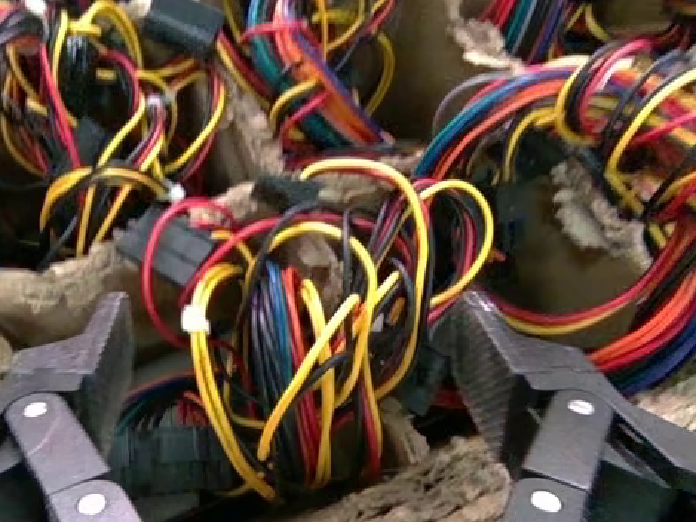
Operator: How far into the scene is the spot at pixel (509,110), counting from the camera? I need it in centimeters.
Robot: 20 centimeters
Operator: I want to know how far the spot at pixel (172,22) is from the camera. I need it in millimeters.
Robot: 208 millimeters
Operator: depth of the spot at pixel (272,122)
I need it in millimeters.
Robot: 217 millimeters
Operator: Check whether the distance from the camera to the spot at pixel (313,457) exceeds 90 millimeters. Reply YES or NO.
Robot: YES
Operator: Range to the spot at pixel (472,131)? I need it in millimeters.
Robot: 202 millimeters
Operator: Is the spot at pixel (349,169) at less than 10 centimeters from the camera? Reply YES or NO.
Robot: NO
